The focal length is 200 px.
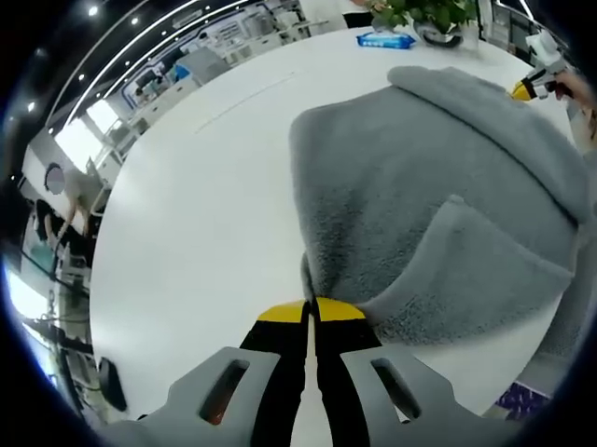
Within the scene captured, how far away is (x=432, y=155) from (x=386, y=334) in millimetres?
146

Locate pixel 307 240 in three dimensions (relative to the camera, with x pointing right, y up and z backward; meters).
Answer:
(0.001, -0.017, -0.141)

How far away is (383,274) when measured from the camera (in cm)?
11.7

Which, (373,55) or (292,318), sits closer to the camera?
(292,318)

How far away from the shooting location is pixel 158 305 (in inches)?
6.17

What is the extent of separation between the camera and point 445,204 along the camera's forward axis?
11.8 cm

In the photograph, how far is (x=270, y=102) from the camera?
31.7 centimetres

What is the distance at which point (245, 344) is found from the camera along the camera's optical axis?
2.56 inches

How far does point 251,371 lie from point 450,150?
0.687 ft

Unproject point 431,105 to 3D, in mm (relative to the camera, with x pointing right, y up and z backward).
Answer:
(147, 130, -171)

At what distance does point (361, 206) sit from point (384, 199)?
1.9 cm

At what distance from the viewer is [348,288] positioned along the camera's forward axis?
0.120 m

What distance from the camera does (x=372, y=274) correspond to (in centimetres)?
11.9

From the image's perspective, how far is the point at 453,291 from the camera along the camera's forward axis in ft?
0.302

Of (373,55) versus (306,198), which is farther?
(373,55)

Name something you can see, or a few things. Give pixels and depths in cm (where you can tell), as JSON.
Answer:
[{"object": "grey towel", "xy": [420, 196], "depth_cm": 13.1}, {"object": "plant", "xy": [424, 14]}, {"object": "packet", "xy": [384, 39]}, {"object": "white table", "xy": [205, 214], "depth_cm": 20.3}]

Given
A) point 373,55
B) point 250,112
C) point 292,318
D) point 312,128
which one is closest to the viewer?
point 292,318

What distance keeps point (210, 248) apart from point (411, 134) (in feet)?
0.731
